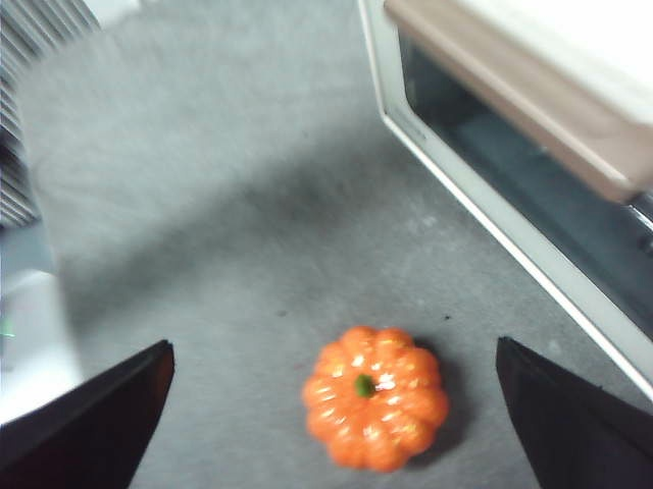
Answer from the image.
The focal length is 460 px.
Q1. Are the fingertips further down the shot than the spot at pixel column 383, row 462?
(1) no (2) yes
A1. 1

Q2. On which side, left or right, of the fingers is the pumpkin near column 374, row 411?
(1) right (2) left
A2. 1

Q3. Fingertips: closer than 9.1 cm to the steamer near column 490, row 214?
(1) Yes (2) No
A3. 2

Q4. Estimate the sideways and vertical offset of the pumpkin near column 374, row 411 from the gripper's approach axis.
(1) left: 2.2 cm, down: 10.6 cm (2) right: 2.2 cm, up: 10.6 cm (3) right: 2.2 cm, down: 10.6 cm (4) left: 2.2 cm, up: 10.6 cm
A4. 3

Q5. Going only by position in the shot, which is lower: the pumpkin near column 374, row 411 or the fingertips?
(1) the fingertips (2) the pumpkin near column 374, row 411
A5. 2

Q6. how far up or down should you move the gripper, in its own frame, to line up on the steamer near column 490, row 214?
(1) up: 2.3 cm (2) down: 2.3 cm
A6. 2

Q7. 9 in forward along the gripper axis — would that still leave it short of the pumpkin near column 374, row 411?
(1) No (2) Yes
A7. 1

